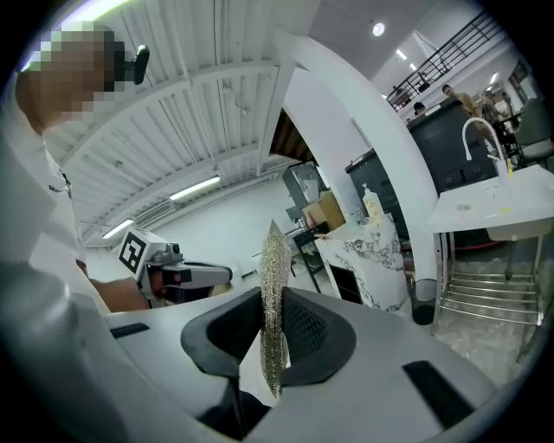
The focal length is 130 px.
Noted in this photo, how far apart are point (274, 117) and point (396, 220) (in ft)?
7.341

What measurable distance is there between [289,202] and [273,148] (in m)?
1.774

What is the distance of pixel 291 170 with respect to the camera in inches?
94.95

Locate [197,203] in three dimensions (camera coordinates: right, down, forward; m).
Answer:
(-2.192, -0.501, 3.448)

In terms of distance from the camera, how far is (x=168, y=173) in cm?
219.3

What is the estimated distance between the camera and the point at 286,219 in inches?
159.72

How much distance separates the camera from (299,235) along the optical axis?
60.79 inches

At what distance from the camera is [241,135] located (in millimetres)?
2285

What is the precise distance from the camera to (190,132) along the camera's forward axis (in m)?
1.639

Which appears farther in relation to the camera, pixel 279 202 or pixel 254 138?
pixel 279 202

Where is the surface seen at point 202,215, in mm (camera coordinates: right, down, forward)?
(-2113, -183, 3621)

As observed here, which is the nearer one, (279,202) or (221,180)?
(221,180)

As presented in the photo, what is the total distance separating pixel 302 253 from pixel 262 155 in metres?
2.403

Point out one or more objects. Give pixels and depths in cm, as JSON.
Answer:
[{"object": "scrubber", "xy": [275, 294], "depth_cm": 9.0}]

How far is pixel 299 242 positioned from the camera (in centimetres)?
153.5

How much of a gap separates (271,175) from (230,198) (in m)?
1.435

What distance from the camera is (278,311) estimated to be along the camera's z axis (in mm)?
94

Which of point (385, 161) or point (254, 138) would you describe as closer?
point (385, 161)
